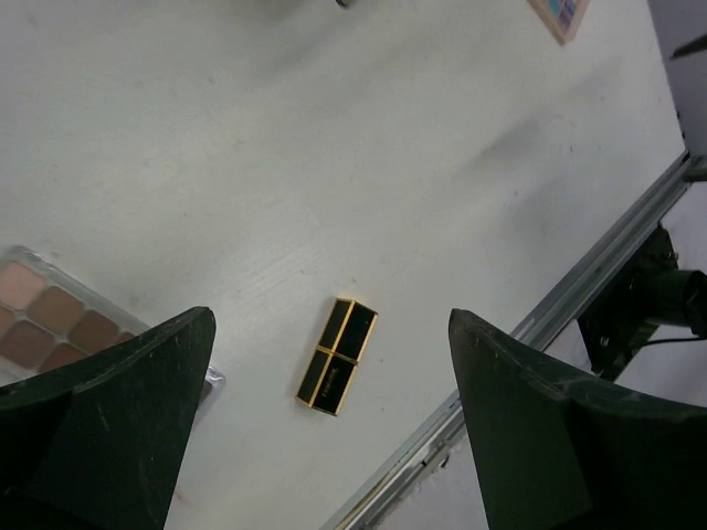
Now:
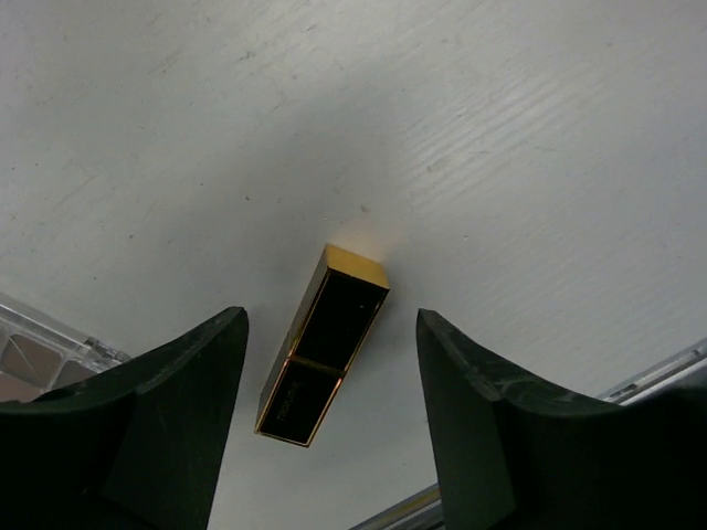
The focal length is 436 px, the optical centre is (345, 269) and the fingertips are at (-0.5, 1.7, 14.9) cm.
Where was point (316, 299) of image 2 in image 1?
[346, 318]
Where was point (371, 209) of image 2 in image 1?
[357, 280]
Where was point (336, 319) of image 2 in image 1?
[354, 329]
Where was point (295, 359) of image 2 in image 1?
[335, 354]
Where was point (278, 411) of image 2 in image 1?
[323, 390]
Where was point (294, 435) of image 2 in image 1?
[330, 408]
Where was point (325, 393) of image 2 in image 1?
[346, 377]
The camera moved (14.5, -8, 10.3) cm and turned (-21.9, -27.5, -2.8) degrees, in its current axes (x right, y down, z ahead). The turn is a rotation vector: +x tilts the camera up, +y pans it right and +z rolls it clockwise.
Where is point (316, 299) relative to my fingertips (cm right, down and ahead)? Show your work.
In image 1: (346, 318)
Lens distortion: small
With the camera's turn undone = (346, 318) rotated by (21.9, 27.5, 2.8) degrees = (582, 146)
Shift in x = 582 − 316 = 266 px
Pixels from centre = 582 − 345 = 237 px
Depth = (focal length × move right − pixels from centre × move ahead) / shift = (436 × 14.5 − 237 × 10.3) / 266 = (6322 − 2441.1) / 266 = 3880.9 / 266 = 14.6 cm
Right of the camera = (x − centre x) × depth / focal length = (316 − 345) × 14.6 / 436 = -1.0 cm
Down from the camera = (y − centre y) × depth / focal length = (299 − 269) × 14.6 / 436 = 1.0 cm
Offset = (right, down, depth) − fingertips = (-1.0, 1.0, 14.6) − (-0.5, 1.7, 14.9) = (-0.5, -0.7, -0.3) cm
Between the fingers? yes
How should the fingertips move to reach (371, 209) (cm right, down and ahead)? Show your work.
In image 1: (357, 280)
Lens distortion: small
With the camera's turn undone = (357, 280) rotated by (21.9, 27.5, 2.8) degrees = (604, 98)
Shift in x = 604 − 371 = 233 px
Pixels from centre = 604 − 345 = 259 px
Depth = (focal length × move right − pixels from centre × move ahead) / shift = (436 × 14.5 − 259 × 10.3) / 233 = (6322 − 2667.7) / 233 = 3654.3 / 233 = 15.7 cm
Right of the camera = (x − centre x) × depth / focal length = (371 − 345) × 15.7 / 436 = 0.9 cm
Down from the camera = (y − centre y) × depth / focal length = (209 − 269) × 15.7 / 436 = -2.2 cm
Offset = (right, down, depth) − fingertips = (0.9, -2.2, 15.7) − (-0.5, 1.7, 14.9) = (1.4, -3.9, 0.8) cm
Between the fingers? no
